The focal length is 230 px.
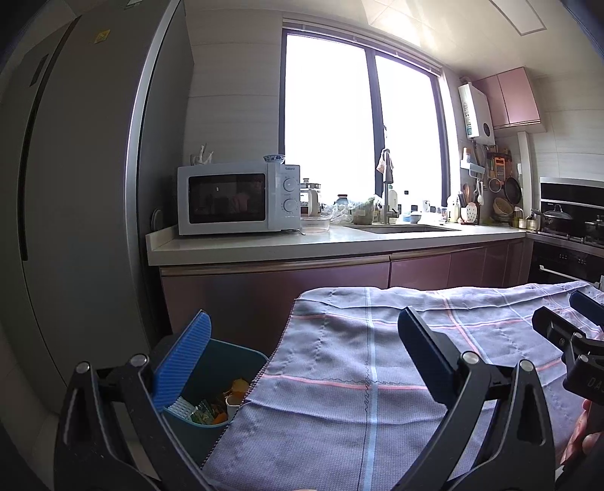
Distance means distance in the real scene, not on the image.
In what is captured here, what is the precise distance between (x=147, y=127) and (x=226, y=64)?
808 millimetres

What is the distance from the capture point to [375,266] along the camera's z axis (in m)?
0.723

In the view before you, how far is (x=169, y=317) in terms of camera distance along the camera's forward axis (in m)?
0.571

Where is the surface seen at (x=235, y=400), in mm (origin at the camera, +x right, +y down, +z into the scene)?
(-113, 254, 305)

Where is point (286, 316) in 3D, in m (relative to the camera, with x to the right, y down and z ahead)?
(-0.054, 0.212, 0.665)

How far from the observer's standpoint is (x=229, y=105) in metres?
1.009

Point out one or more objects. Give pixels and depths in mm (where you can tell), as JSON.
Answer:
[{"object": "white microwave", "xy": [238, 198], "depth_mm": 764}, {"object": "teal trash bin", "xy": [211, 427], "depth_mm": 190}, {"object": "tall grey fridge", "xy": [76, 227]}, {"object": "counter", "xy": [302, 246], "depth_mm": 644}]

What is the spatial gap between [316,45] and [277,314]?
1697 mm

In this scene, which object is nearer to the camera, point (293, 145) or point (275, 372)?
point (275, 372)

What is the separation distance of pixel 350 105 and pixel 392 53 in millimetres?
700

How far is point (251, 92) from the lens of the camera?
1029 mm

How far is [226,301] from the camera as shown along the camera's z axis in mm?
608

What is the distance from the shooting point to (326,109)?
4.246ft

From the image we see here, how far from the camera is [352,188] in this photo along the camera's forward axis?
1413 mm

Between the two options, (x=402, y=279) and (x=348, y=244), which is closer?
(x=348, y=244)

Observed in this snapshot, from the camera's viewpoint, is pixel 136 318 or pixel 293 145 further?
pixel 293 145

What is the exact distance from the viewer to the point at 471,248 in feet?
2.888

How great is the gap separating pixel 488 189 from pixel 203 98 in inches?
91.37
